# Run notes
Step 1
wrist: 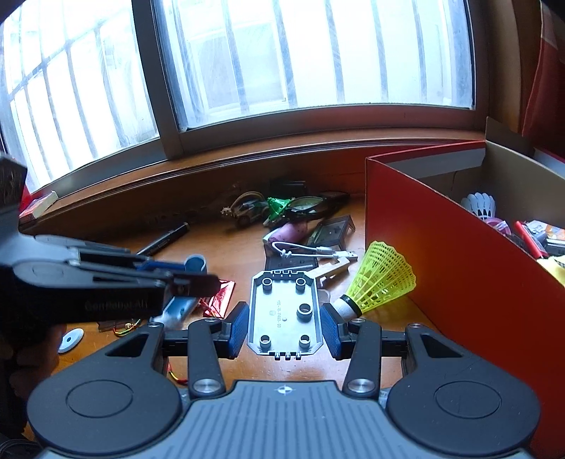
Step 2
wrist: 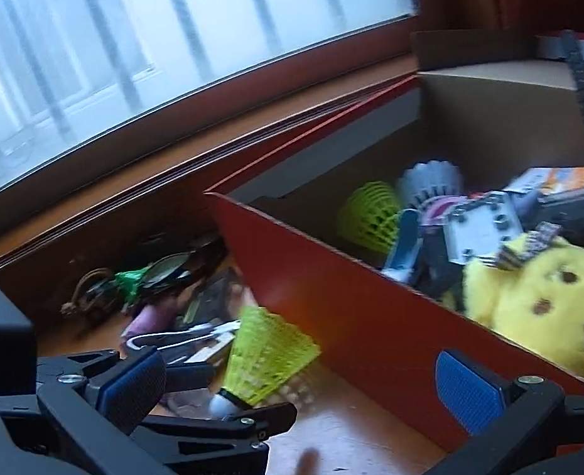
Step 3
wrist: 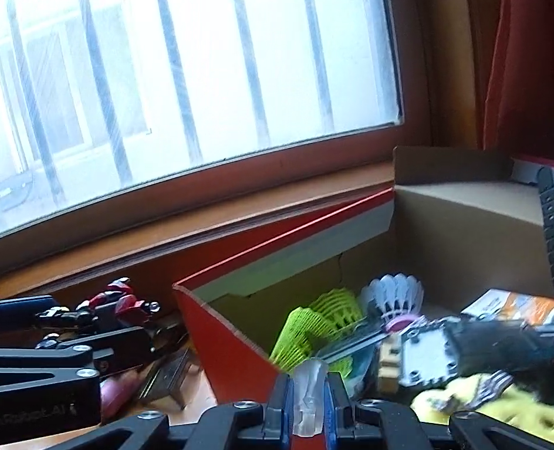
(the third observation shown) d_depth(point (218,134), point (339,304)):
32.7 centimetres
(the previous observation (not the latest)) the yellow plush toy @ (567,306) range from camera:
16.2 centimetres
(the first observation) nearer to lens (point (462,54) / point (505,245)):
Point (505,245)
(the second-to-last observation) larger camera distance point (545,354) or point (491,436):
Point (545,354)
